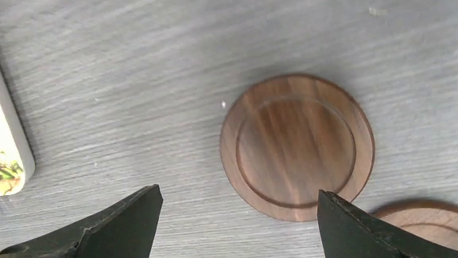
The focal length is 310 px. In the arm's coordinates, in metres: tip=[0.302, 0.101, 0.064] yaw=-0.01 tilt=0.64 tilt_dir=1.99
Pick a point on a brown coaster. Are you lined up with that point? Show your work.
Brown coaster: at (297, 139)
Spot straight below the gripper: (262, 165)
Gap right in the picture ≈ 0.021 m
Gap up in the picture ≈ 0.018 m
Picture right, in the arm's axes = (cos(yaw), sin(yaw)) = (cos(-0.01), sin(-0.01)) = (1.000, -0.010)
Picture up, in the arm's axes = (-sin(yaw), cos(yaw)) = (0.010, 1.000)
Move = gap right * picture right + gap up * picture up = 0.021 * (1.000, -0.010) + 0.018 * (0.010, 1.000) = (0.021, 0.018) m
New position = tip + move = (0.302, 0.101) + (0.021, 0.018) = (0.323, 0.119) m
Length of the move = sqrt(0.021^2 + 0.018^2) = 0.028 m
Lined up (within 0.02 m)? 0.028 >= 0.02, so no
